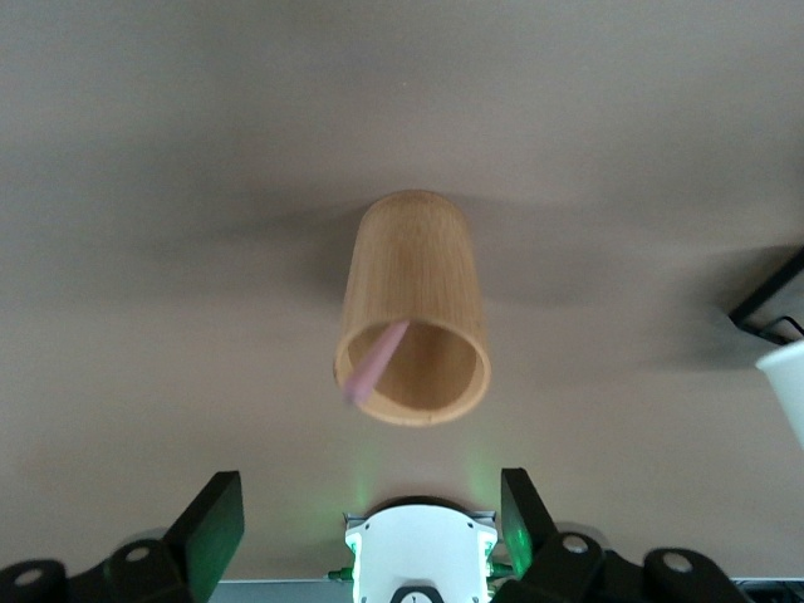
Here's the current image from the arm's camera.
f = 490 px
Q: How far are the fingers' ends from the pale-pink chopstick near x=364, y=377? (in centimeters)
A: 4.1 cm
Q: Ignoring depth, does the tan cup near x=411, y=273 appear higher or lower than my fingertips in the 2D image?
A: Higher
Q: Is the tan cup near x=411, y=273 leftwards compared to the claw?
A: No
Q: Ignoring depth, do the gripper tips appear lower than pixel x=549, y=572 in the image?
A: No
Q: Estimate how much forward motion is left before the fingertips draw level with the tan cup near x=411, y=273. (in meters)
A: 0.105 m
